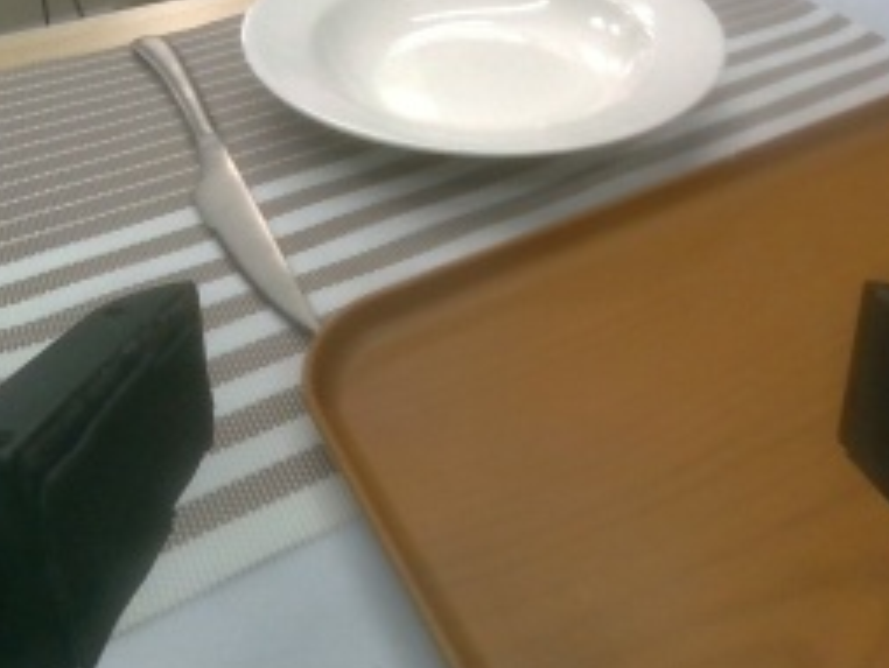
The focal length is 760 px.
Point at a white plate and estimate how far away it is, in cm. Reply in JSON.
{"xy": [474, 43], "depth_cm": 38.0}
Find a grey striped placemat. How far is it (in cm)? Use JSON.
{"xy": [57, 138], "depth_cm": 32.6}
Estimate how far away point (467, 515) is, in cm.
19.9
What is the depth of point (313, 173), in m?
0.311
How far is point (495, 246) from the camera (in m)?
0.257
